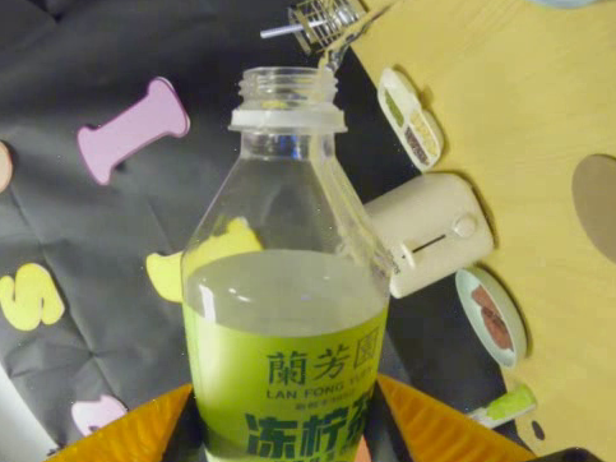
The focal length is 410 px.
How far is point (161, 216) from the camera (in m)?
0.870
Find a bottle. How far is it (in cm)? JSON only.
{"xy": [286, 267], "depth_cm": 10.1}
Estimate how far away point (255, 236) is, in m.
0.104
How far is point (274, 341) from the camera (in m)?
0.098
